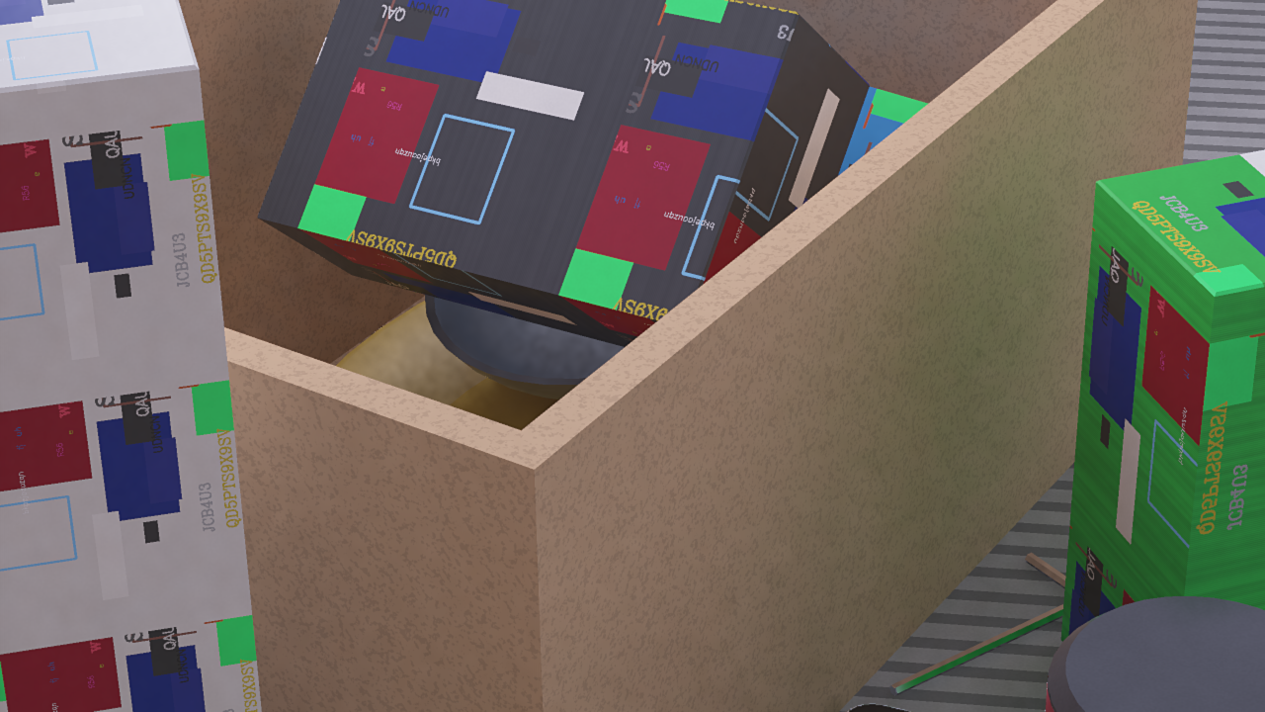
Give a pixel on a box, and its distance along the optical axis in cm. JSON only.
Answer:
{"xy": [559, 149], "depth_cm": 87.5}

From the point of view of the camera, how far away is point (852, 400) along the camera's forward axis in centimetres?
83.2

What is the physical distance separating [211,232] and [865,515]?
294 millimetres

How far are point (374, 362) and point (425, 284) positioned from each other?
0.220ft

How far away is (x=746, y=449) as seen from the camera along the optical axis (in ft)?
2.569

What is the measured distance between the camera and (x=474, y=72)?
2.944 feet

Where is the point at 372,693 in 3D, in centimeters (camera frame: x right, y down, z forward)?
(-6.6, 8.6, 76.1)

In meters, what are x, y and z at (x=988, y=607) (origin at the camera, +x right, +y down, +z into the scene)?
(0.111, 0.078, 0.929)

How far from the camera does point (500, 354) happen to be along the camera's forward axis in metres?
0.954

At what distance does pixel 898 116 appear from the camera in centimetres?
95.4

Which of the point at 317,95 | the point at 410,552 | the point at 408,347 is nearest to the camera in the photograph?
the point at 410,552

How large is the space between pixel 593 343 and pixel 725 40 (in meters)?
0.136

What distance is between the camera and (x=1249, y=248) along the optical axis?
2.612 feet

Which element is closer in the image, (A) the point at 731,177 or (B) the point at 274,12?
(A) the point at 731,177

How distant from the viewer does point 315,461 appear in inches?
28.83

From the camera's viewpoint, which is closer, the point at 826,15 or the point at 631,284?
the point at 631,284

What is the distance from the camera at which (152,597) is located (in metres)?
0.665

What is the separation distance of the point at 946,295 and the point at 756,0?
0.227 meters
